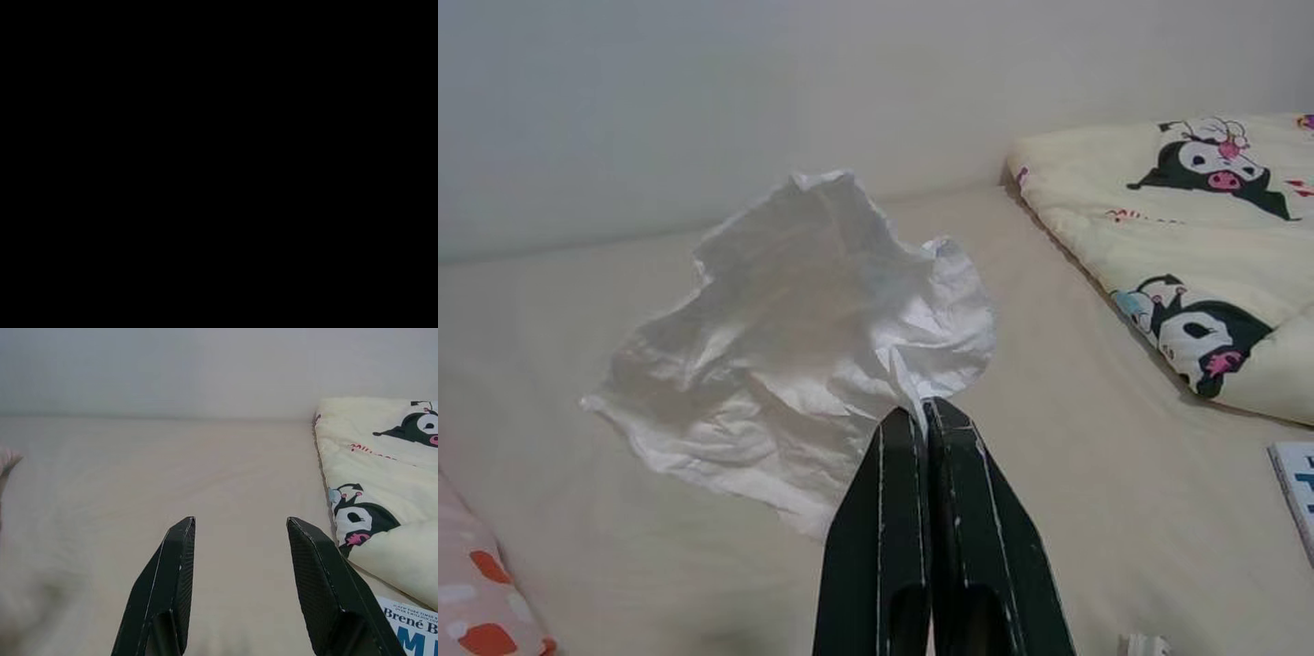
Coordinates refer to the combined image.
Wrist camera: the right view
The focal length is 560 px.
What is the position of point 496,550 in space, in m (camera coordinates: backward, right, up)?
(-0.409, -0.284, -0.167)

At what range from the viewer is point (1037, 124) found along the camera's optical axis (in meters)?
0.910

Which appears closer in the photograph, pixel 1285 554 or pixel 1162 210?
pixel 1285 554

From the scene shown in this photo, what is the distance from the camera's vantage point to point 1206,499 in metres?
0.489

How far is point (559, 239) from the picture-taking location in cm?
83.9

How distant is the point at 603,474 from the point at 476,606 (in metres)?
0.177

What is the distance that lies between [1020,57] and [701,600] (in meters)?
0.823

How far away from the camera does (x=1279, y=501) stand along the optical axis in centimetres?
48.6

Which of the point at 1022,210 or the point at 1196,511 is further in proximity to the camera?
the point at 1022,210

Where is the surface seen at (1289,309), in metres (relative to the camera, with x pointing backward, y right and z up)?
(-0.594, 0.433, 0.015)

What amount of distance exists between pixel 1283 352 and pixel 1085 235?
0.305 m

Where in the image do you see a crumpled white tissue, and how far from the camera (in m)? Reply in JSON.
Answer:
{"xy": [802, 337], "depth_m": 0.129}

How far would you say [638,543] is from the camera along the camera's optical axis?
0.467m

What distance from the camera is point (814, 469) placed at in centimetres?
13.4

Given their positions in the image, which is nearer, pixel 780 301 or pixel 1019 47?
pixel 780 301

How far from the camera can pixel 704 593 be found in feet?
1.429

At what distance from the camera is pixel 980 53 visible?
0.832 metres

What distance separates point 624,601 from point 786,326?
1.344ft
